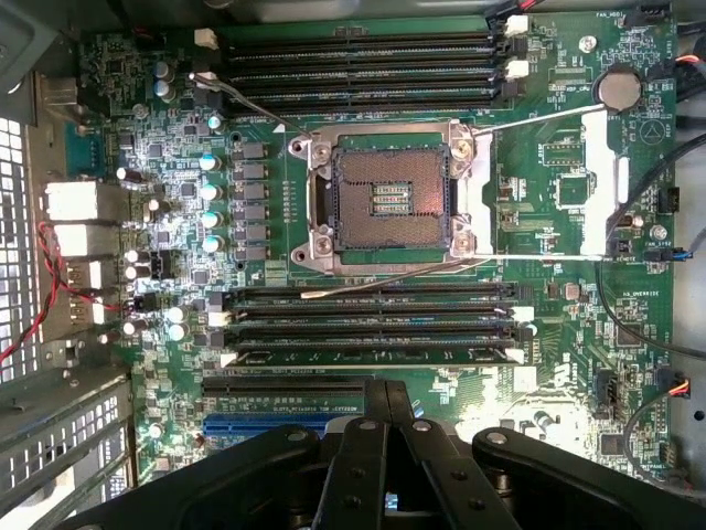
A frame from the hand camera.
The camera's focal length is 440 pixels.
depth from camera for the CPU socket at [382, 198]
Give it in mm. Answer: Its depth is about 219 mm.
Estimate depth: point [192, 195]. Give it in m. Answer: About 0.225 m from the camera.
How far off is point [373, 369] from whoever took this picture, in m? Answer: Looks like 0.224 m.
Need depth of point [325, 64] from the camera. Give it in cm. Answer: Maybe 21.6 cm.
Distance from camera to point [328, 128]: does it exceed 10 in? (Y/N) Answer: N.
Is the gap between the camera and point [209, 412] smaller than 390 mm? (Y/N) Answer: Y.
